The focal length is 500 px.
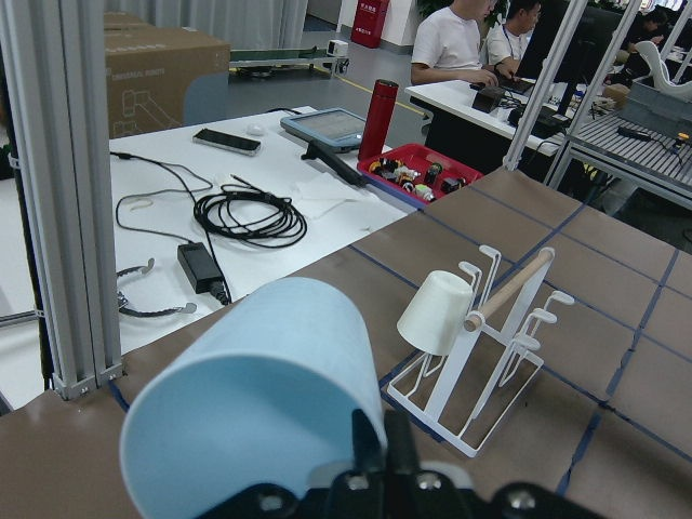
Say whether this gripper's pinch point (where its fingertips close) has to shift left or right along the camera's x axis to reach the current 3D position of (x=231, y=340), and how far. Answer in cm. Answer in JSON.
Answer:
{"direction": "left", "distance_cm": 4.7}

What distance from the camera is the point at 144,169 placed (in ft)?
3.729

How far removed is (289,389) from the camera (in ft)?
0.667

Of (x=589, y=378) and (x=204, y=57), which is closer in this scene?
(x=589, y=378)

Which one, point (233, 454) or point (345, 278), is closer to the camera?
point (233, 454)

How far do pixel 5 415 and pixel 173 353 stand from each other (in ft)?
0.589

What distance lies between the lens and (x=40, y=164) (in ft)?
1.266

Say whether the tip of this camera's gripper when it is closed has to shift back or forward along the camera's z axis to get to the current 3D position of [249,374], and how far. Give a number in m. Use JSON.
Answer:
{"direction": "forward", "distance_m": 0.038}

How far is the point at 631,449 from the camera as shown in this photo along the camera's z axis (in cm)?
66.0

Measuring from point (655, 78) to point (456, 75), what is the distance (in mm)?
876

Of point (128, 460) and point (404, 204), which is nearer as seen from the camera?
point (128, 460)

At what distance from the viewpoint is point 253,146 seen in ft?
4.358

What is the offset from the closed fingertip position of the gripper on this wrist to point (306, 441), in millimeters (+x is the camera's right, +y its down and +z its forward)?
(-29, 12, 33)

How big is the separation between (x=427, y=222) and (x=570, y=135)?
42.71 inches

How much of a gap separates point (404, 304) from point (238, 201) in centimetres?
48.6

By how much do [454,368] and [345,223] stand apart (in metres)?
0.609

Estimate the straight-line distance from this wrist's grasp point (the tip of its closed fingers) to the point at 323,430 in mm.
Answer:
43

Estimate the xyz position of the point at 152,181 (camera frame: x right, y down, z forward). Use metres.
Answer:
(-0.430, -0.177, 1.102)

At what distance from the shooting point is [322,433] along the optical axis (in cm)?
19.5

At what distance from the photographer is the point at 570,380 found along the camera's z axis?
74.6 cm

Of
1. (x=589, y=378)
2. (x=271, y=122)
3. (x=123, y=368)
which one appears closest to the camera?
(x=123, y=368)

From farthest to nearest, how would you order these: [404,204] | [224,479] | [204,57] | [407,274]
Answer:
[204,57] > [404,204] > [407,274] > [224,479]

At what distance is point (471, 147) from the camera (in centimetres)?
212.7

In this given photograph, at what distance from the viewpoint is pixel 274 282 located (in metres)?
0.211

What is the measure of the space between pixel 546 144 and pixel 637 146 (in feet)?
1.162

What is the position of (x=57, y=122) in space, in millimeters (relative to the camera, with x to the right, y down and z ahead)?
(-221, -106, 380)

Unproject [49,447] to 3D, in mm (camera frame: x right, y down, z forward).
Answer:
(-298, 184, 497)
